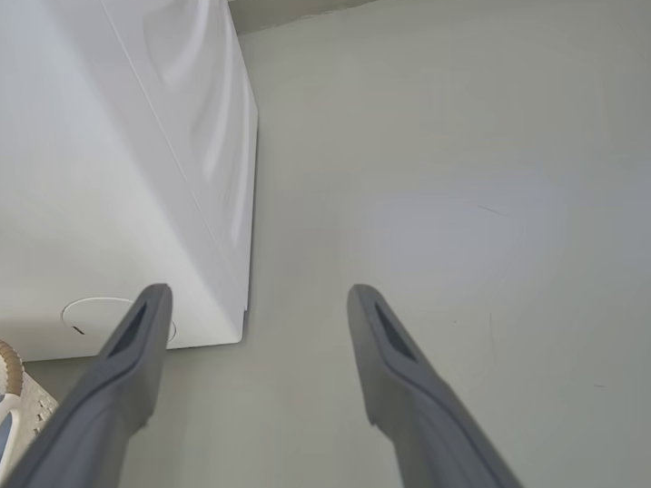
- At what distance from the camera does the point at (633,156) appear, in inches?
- Somewhere near 20.7 in.
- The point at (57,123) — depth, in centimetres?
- Depth: 22.0 cm.
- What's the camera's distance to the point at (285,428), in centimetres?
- The depth is 39.9 cm.
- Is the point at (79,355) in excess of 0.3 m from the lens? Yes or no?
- Yes.
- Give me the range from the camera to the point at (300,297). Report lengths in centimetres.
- It's roughly 48.2 cm from the lens.
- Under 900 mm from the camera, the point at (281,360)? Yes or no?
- Yes.
